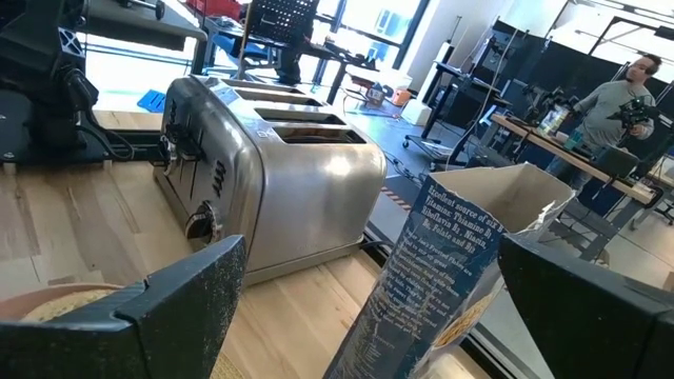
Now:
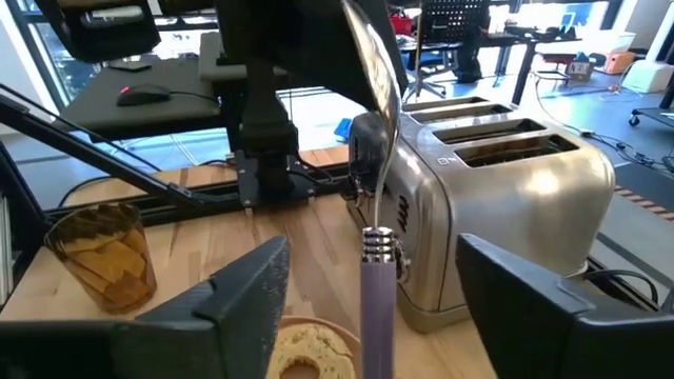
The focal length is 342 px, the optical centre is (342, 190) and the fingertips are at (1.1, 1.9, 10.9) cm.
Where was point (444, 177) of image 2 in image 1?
[262, 148]
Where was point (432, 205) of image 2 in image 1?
[249, 172]
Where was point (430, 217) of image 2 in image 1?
[246, 182]
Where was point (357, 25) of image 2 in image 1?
out of view
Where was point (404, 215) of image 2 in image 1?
[220, 180]
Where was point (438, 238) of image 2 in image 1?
[251, 203]
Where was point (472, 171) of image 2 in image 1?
[286, 146]
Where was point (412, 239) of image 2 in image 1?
[226, 204]
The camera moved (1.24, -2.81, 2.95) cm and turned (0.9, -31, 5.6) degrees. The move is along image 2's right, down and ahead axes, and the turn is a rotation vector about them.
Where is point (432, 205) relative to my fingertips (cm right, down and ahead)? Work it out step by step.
Same point in image 1: (249, 172)
Lens distortion: small
Corrected for the turn = (249, 172) rotated by (-0.9, 31, -5.6) degrees = (437, 177)
Disparity in y = 177 - 205 = -28 px
Pixels from centre = 177 - 190 = -13 px
Depth = (focal length * move down - pixels from centre * move ahead) / disparity = (342 * (-2.81) - (-13) * 2.95) / (-28) = (-961.02 - (-38.35)) / (-28) = -922.67 / (-28) = 33.0 cm
Right of the camera = (x - centre x) * depth / focal length = (432 - 342) * 33.0 / 342 = 8.7 cm
Down from the camera = (y - centre y) * depth / focal length = (205 - 190) * 33.0 / 342 = 1.4 cm
From the fingertips = (right, down, depth) - fingertips = (8.7, 1.4, 33.0) - (1.1, 1.9, 10.9) = (7.6, -0.5, 22.1) cm
Between the fingers? no
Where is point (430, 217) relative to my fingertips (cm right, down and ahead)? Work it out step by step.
Same point in image 1: (246, 182)
Lens distortion: small
Corrected for the turn = (246, 182) rotated by (-0.9, 31, -5.6) degrees = (435, 188)
Disparity in y = 188 - 217 = -29 px
Pixels from centre = 188 - 190 = -2 px
Depth = (focal length * move down - pixels from centre * move ahead) / disparity = (342 * (-2.81) - (-2) * 2.95) / (-29) = (-961.02 - (-5.9)) / (-29) = -955.12 / (-29) = 32.9 cm
Right of the camera = (x - centre x) * depth / focal length = (430 - 342) * 32.9 / 342 = 8.5 cm
Down from the camera = (y - centre y) * depth / focal length = (217 - 190) * 32.9 / 342 = 2.6 cm
From the fingertips = (right, down, depth) - fingertips = (8.5, 2.6, 32.9) - (1.1, 1.9, 10.9) = (7.4, 0.7, 22.0) cm
Between the fingers? no
